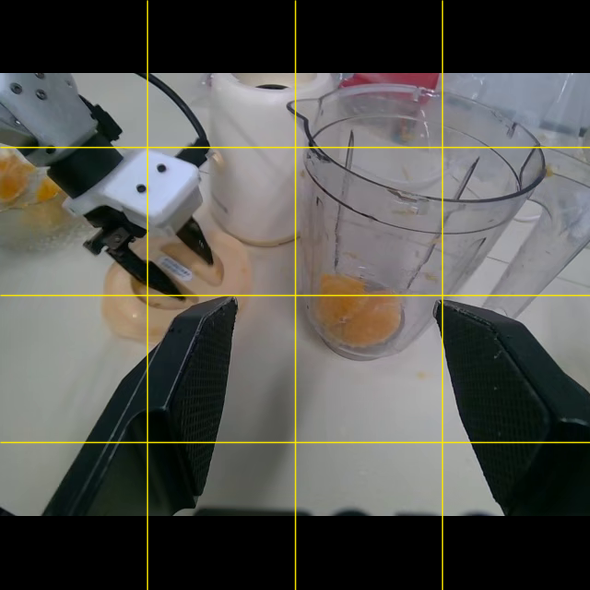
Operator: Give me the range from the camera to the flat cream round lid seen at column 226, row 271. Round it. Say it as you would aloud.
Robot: Thirty-five centimetres.
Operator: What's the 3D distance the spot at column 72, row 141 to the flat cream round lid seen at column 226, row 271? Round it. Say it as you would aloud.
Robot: Seventeen centimetres.
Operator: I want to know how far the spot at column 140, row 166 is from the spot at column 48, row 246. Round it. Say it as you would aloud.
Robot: Twenty centimetres.
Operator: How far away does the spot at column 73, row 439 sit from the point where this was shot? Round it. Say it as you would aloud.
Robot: Twenty-five centimetres.
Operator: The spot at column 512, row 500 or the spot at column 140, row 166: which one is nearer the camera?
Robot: The spot at column 512, row 500.
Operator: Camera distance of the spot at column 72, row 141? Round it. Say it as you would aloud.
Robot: Twenty-one centimetres.
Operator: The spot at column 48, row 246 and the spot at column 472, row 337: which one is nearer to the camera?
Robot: The spot at column 472, row 337.
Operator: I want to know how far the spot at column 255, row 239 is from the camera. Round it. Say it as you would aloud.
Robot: Thirty-seven centimetres.
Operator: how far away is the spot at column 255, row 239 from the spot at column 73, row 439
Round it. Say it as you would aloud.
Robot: Twenty-three centimetres.
